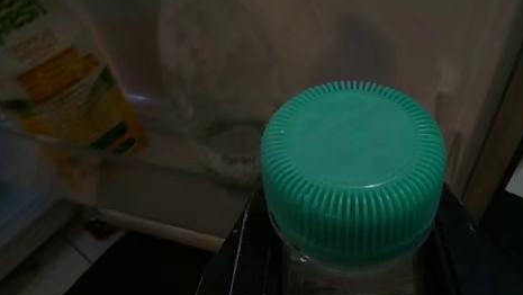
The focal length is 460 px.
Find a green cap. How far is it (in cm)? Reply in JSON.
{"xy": [355, 153], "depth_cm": 6.9}
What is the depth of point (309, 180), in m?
0.07
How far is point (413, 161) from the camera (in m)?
0.07
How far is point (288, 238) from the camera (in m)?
0.07
